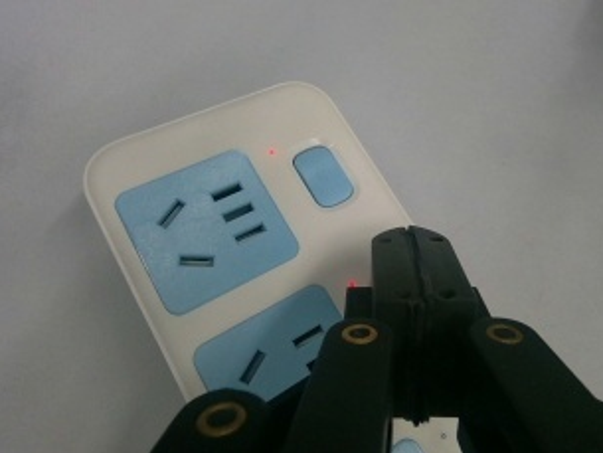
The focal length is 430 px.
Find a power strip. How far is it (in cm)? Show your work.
Pixel: (244, 202)
Edges: (137, 298), (382, 176)
Size in pixels = sqrt((382 - 137)**2 + (298 - 176)**2) = 274 px
Actual size ~ 6.9 cm
Depth = focal length * actual size / size in pixels = 430 * 6.9 / 274 = 10.8 cm
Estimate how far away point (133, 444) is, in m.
0.112
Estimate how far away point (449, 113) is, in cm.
17.2
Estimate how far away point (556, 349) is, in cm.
14.8
